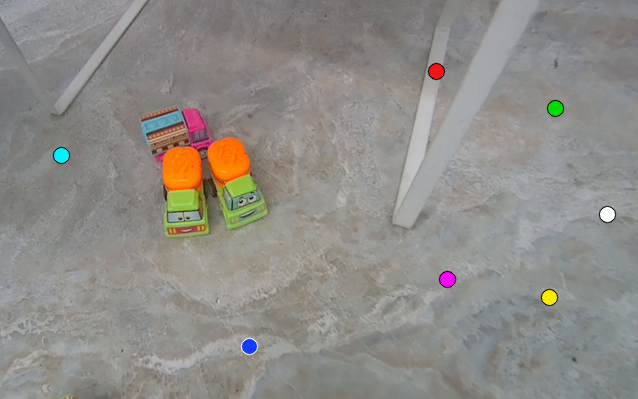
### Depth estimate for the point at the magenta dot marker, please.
10.4 in

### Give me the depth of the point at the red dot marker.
14.1 in

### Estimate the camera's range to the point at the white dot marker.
12.0 in

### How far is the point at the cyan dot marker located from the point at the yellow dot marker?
13.8 in

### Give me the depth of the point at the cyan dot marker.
10.7 in

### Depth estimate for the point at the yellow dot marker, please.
10.6 in

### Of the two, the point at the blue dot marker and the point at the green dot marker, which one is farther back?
The point at the green dot marker

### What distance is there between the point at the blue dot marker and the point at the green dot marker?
11.6 in

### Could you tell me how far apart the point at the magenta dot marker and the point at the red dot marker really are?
6.9 in

